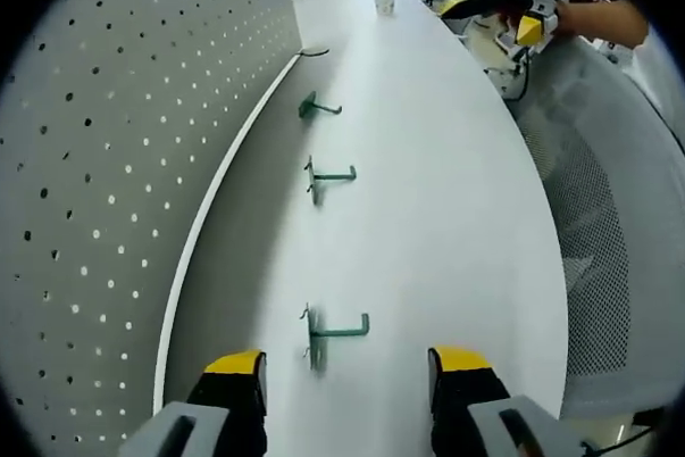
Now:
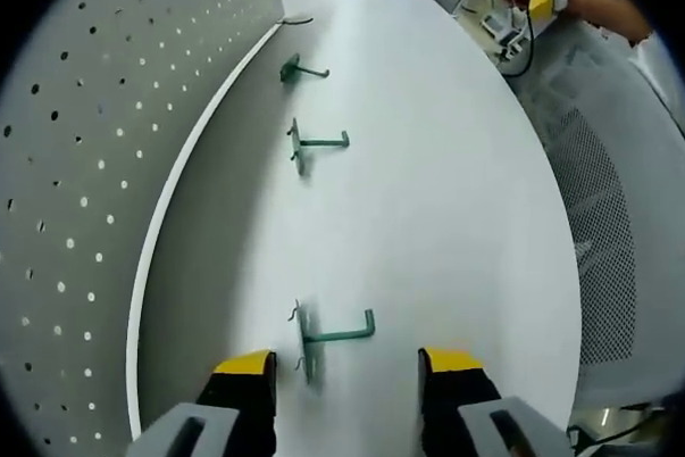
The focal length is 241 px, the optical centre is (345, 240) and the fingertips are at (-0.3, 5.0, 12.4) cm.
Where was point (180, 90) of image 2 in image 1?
[211, 125]
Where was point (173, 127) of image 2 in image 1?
[206, 159]
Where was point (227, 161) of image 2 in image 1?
[254, 190]
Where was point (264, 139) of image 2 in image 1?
[284, 170]
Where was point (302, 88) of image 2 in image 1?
[318, 124]
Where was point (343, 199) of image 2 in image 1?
[350, 223]
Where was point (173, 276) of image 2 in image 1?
[206, 284]
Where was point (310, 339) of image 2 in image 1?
[317, 334]
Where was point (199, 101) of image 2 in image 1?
[228, 135]
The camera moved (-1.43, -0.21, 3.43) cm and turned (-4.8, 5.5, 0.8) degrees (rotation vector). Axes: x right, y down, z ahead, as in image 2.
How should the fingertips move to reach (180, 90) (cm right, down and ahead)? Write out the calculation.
Match in image 1: (211, 125)
Lens distortion: too large to triangulate
Depth by eye ≈ 13.9 cm
Right of the camera ≈ -14.2 cm
Down from the camera ≈ -12.8 cm
From the fingertips = (right, down, depth) - fingertips = (-14.2, -12.8, 13.9) - (-0.3, 5.0, 12.4) = (-13.9, -17.8, 1.5) cm
Between the fingers? no
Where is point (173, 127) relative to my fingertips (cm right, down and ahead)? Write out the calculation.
Match in image 1: (206, 159)
Lens distortion: too large to triangulate
Depth by eye ≈ 14.6 cm
Right of the camera ≈ -14.4 cm
Down from the camera ≈ -9.3 cm
From the fingertips = (right, down, depth) - fingertips = (-14.4, -9.3, 14.6) - (-0.3, 5.0, 12.4) = (-14.1, -14.3, 2.2) cm
Between the fingers? no
